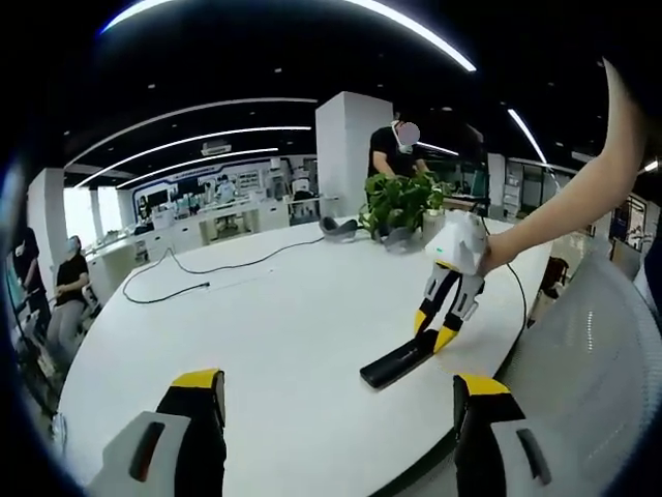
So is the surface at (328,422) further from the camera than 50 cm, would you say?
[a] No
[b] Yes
[a]

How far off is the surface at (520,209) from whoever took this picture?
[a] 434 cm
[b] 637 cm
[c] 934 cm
[a]

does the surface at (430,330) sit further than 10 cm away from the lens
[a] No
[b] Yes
[b]

